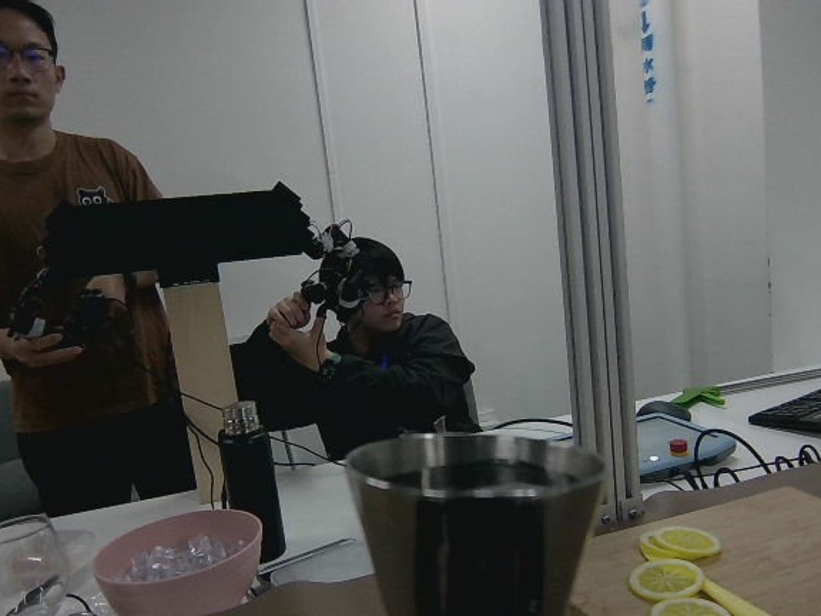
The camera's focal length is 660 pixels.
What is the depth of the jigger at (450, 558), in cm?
15.1
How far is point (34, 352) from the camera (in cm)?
126.1
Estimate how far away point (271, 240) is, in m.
1.205
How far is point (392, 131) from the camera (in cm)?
270.2
